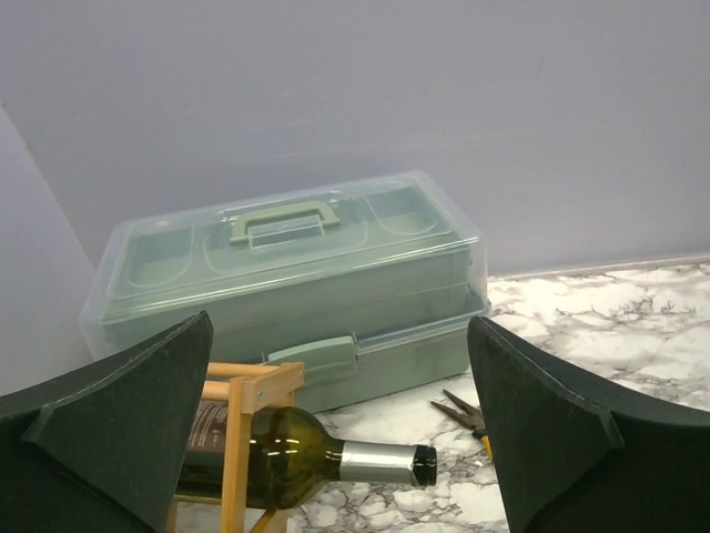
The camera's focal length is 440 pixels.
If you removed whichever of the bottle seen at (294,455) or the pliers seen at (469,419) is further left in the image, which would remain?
The pliers

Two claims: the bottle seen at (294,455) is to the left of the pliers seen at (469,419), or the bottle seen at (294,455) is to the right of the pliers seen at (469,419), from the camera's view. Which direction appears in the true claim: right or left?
Left

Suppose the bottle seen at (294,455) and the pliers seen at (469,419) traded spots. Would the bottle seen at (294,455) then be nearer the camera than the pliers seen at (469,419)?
No

